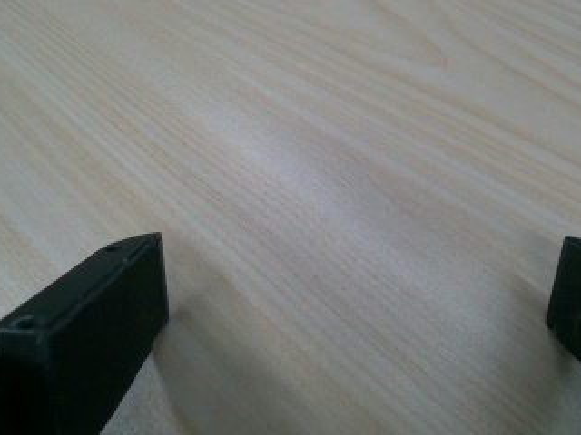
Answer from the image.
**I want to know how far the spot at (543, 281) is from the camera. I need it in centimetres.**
Roughly 9.8cm from the viewpoint.

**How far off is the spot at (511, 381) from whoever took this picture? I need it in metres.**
Close to 0.088m.

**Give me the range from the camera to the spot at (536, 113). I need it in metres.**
About 0.122m.

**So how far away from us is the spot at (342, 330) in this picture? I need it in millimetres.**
It's roughly 96mm from the lens.

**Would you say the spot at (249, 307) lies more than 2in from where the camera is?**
yes

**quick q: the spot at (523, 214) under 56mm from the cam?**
no

